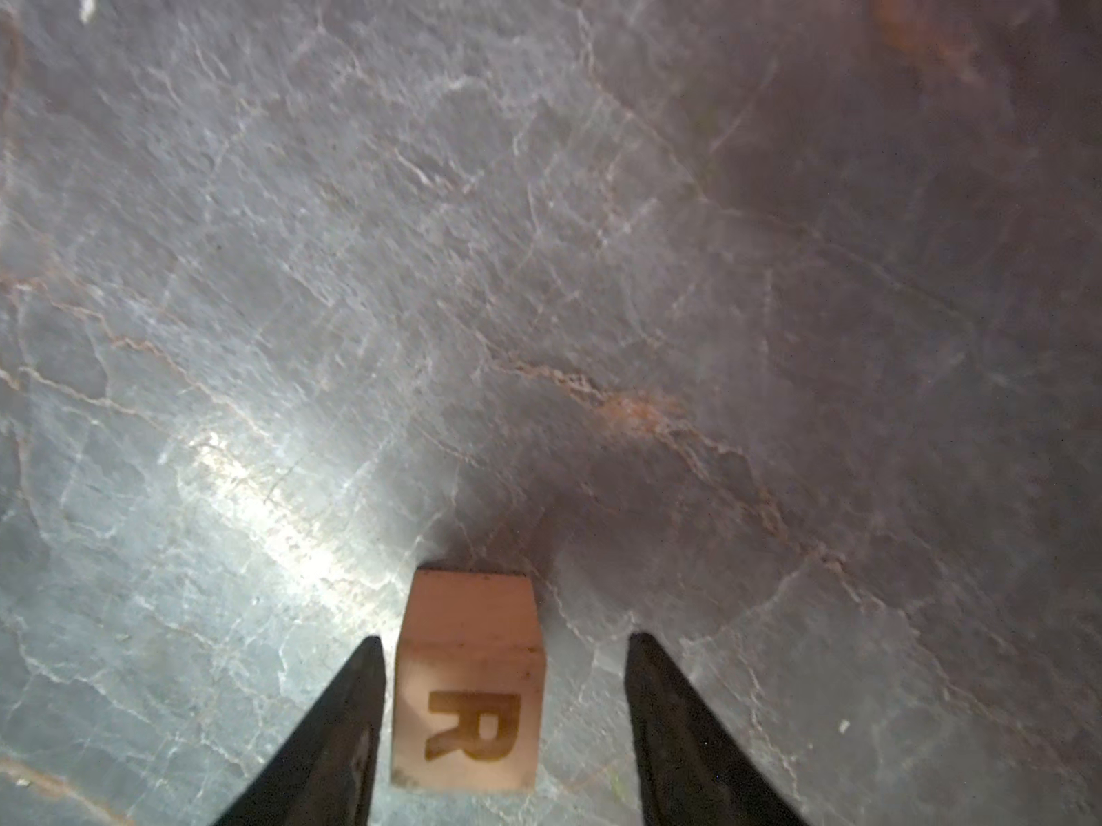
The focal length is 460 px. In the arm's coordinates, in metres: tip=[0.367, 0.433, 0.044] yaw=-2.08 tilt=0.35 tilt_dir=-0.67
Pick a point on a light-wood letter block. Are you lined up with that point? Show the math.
Light-wood letter block: pixel (470, 661)
Spot straight below the gripper: (504, 668)
Gap right in the picture ≈ -0.007 m
Gap up in the picture ≈ 0.004 m
Picture right, in the arm's axes = (cos(yaw), sin(yaw)) = (cos(-2.08), sin(-2.08)) = (-0.487, -0.873)
Picture up, in the arm's axes = (-sin(yaw), cos(yaw)) = (0.873, -0.487)
Move = gap right × picture right + gap up × picture up = -0.007 × (-0.487, -0.873) + 0.004 × (0.873, -0.487) = (0.007, 0.004) m
Target = tip + move = (0.367, 0.433) + (0.007, 0.004) = (0.374, 0.437) m
Length of the move = √(0.007² + 0.004²) = 0.008 m
Lined up (within 0.02 m)? 0.008 < 0.02, so yes
